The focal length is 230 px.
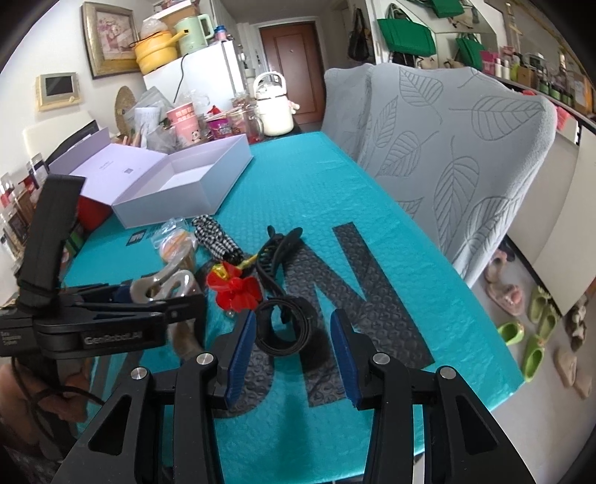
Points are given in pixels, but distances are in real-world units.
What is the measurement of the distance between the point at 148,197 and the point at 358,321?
347 mm

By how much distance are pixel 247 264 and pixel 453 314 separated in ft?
0.615

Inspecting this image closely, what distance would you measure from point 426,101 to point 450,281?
372 mm

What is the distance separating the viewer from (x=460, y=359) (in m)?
0.109

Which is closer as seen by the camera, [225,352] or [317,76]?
[225,352]

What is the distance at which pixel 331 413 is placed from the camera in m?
0.117

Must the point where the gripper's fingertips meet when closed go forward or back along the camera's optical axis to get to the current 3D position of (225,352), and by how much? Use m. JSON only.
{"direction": "back", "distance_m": 0.051}

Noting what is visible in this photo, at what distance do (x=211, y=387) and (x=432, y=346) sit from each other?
5.35 inches

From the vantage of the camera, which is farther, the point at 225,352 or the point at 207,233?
the point at 207,233

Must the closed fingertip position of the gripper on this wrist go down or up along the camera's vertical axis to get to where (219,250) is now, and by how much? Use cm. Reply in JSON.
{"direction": "up", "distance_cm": 4.0}

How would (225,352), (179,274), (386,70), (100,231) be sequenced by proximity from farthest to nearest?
(100,231)
(386,70)
(179,274)
(225,352)

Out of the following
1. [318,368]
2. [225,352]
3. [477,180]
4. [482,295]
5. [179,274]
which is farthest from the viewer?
[482,295]

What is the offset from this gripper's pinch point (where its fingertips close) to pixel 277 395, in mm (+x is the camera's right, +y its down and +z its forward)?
(-12, 59, 3)

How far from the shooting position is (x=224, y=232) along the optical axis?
0.831ft

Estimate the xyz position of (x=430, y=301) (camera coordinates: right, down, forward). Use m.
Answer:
(0.104, 0.036, 0.150)

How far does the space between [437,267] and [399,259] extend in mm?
37

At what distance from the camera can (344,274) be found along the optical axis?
199mm

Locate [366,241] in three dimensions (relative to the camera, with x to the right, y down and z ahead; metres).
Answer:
(0.073, -0.012, 0.220)

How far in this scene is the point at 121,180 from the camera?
36.8 centimetres

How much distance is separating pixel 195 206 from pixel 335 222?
0.202 m

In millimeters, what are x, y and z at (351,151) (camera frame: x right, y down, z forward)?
(193, -339, 688)

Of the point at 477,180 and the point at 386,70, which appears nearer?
the point at 477,180

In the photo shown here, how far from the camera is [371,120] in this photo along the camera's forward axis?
449mm

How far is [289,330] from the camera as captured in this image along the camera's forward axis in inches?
6.66

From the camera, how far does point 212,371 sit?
70 millimetres

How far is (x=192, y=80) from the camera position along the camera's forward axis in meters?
0.821

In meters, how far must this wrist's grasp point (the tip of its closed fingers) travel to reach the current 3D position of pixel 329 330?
0.046
